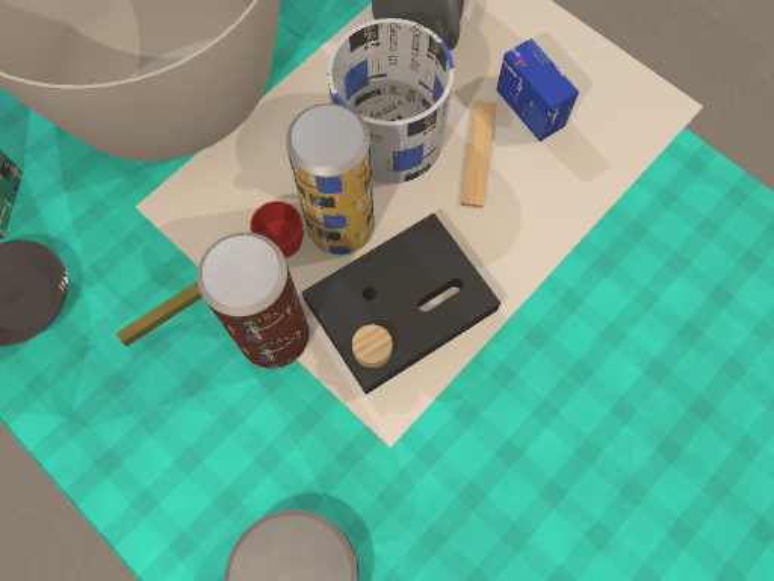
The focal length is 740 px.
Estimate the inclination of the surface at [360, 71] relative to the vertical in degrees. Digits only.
1
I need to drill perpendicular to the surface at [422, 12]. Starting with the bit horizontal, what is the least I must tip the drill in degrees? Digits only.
0
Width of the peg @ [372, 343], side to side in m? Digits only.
0.03
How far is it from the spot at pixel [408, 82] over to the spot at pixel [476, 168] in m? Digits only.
0.09
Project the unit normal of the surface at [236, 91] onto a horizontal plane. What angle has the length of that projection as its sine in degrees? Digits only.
77
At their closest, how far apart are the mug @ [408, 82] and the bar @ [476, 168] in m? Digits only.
0.02
